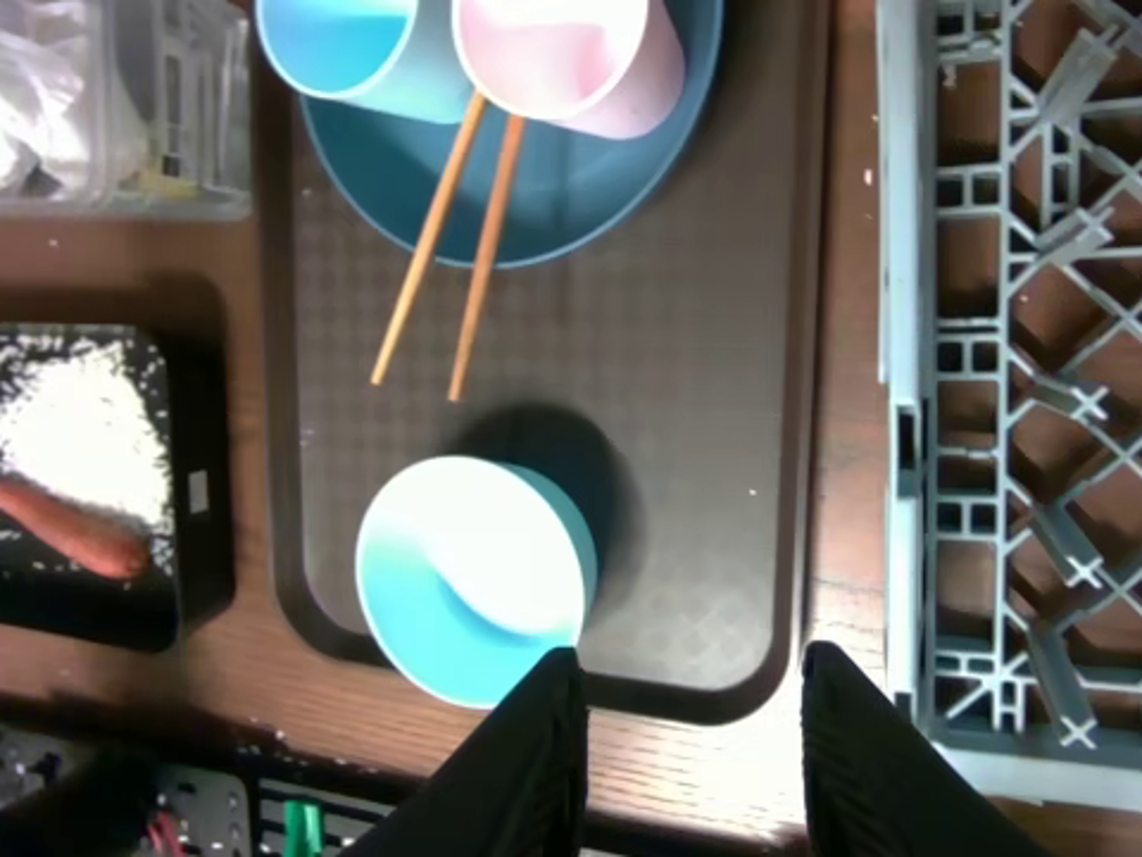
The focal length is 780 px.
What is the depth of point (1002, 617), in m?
0.322
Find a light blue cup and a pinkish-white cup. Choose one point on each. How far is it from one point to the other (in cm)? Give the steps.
Light blue cup: at (362, 51), depth: about 32.9 cm
Pinkish-white cup: at (569, 60), depth: about 33.1 cm
Gap in the image plane: about 8.9 cm
Depth gap = 33.1 - 32.9 = 0.2 cm
Distance = sqrt(gap in the image plane^2 + depth gap^2) = sqrt(8.9^2 + 0.2^2) = 8.9 cm
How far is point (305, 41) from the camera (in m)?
0.315
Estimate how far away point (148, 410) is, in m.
0.463
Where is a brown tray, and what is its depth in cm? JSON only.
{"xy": [643, 370], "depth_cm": 37.0}
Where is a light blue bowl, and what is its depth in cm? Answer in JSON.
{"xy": [591, 177], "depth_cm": 36.3}
